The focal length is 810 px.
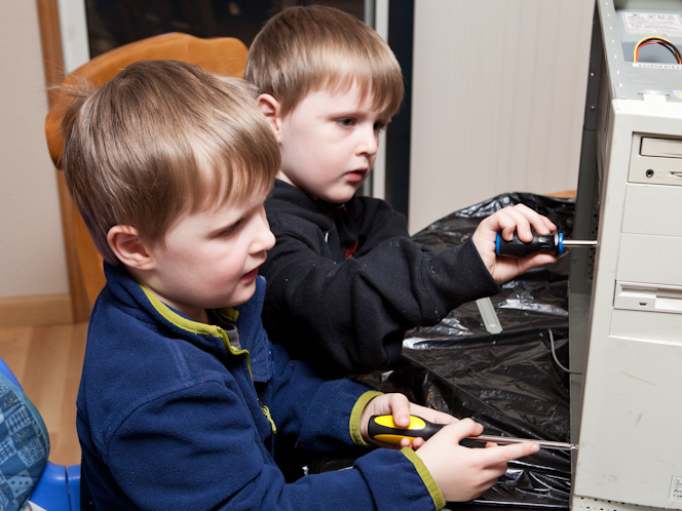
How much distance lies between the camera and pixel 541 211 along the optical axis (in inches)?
52.6

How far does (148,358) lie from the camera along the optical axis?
0.67 metres

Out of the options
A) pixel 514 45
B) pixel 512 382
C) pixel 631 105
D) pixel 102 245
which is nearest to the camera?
pixel 631 105

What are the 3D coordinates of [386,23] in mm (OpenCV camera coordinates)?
(116, -590, 2055)

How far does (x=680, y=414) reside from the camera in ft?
2.11

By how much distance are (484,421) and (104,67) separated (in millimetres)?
802

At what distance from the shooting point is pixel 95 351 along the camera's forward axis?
69cm

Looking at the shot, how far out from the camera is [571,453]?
2.50 feet

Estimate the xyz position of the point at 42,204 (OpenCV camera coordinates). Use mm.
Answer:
(-766, -131, 2133)

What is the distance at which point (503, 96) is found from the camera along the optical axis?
82.2 inches

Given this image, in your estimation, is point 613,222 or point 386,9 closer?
point 613,222

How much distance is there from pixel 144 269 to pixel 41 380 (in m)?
1.49

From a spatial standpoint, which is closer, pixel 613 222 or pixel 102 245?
pixel 613 222

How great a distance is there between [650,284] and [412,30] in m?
1.55

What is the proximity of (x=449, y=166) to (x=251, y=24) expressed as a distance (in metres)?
0.63

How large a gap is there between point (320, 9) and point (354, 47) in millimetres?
112

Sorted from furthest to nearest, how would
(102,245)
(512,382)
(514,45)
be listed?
(514,45) → (512,382) → (102,245)

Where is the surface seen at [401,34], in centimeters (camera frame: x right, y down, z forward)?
(15, -56, 204)

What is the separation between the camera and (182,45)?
4.42ft

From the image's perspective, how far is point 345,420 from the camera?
84 cm

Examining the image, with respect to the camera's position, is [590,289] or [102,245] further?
[590,289]

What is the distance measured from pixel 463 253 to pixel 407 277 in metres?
0.06

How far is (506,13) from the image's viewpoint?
2.00 m
